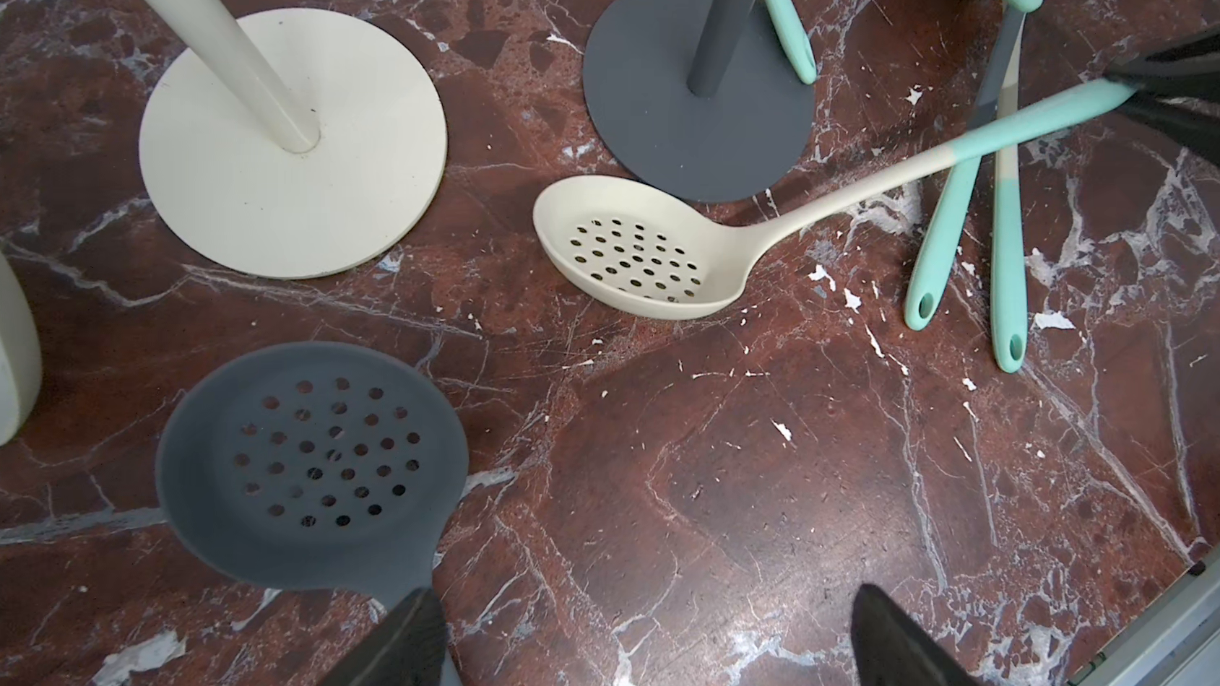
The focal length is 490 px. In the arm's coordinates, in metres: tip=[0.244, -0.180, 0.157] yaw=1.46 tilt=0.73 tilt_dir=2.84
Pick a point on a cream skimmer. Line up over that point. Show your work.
Cream skimmer: pixel (637, 244)
Going straight down, the gripper lands at: (602, 525)
Offset right in the image ≈ 0.012 m
Offset up in the image ≈ 0.124 m
Image right, in the arm's axes = (cos(yaw), sin(yaw)) = (cos(1.46), sin(1.46)) = (0.111, 0.994)
Image up, in the arm's axes = (-sin(yaw), cos(yaw)) = (-0.994, 0.111)
Move = offset right × image right + offset up × image up = 0.012 × (0.111, 0.994) + 0.124 × (-0.994, 0.111) = (-0.122, 0.026) m
New position = tip + move = (0.244, -0.180) + (-0.122, 0.026) = (0.122, -0.154) m
Distance to move = √((-0.122)² + 0.026²) = 0.125 m
Lined up before the move (within 0.02 m)? 0.125 ≥ 0.02, so no
